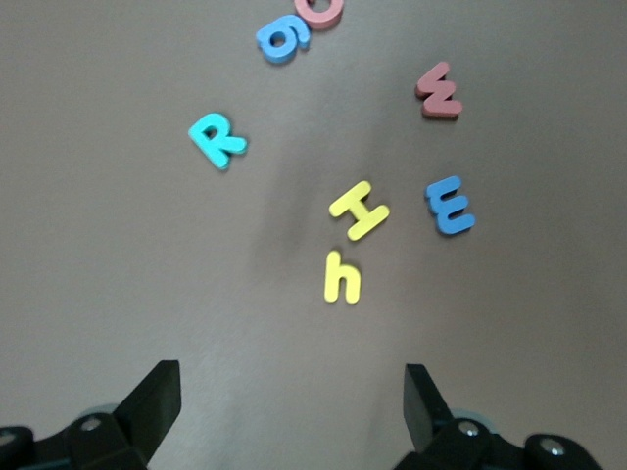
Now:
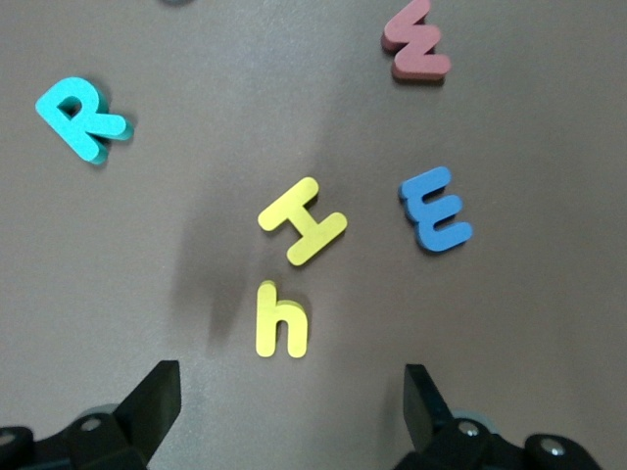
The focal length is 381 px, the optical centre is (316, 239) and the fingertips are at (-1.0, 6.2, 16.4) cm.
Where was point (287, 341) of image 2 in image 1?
[346, 291]
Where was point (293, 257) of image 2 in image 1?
[351, 234]
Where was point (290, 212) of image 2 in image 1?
[350, 204]
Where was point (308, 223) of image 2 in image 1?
[362, 212]
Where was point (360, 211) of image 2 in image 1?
[397, 205]
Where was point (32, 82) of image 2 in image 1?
[186, 117]
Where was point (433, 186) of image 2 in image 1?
[448, 189]
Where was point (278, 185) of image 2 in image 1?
[343, 186]
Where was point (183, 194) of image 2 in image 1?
[278, 190]
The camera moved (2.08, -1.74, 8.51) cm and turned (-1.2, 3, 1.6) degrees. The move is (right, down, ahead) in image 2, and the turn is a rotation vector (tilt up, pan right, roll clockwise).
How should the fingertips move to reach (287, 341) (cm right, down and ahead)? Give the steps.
In image 1: (346, 291)
Lens distortion: small
With the camera's turn undone = (346, 291) rotated by (1.2, -3, -1.6) degrees = (327, 282)
Disparity in y = 282 - 341 = -59 px
Pixels from centre = 282 - 239 = 43 px
Depth = (focal length * move down - pixels from centre * move ahead) / disparity = (381 * (-1.74) - 43 * 8.51) / (-59) = (-662.94 - 365.93) / (-59) = -1028.87 / (-59) = 17.4 cm
Right of the camera = (x - centre x) * depth / focal length = (287 - 316) * 17.4 / 381 = -1.3 cm
Down from the camera = (y - centre y) * depth / focal length = (341 - 239) * 17.4 / 381 = 4.7 cm
From the fingertips = (right, down, depth) - fingertips = (-1.3, 4.7, 17.4) - (-1.0, 6.2, 16.4) = (-0.3, -1.5, 1.0) cm
Would closing now pinch that exact spot? maybe
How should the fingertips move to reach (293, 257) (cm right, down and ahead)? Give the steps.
In image 1: (351, 234)
Lens distortion: small
With the camera's turn undone = (351, 234) rotated by (1.2, -3, -1.6) degrees = (331, 225)
Disparity in x = 331 - 293 = 38 px
Pixels from centre = 331 - 316 = 15 px
Depth = (focal length * move right - pixels from centre * move ahead) / disparity = (381 * 2.08 - 15 * 8.51) / 38 = (792.48 - 127.65) / 38 = 664.83 / 38 = 17.5 cm
Right of the camera = (x - centre x) * depth / focal length = (293 - 316) * 17.5 / 381 = -1.1 cm
Down from the camera = (y - centre y) * depth / focal length = (257 - 239) * 17.5 / 381 = 0.8 cm
From the fingertips = (right, down, depth) - fingertips = (-1.1, 0.8, 17.5) - (-1.0, 6.2, 16.4) = (-0.1, -5.4, 1.1) cm
Would closing now pinch that exact spot? no
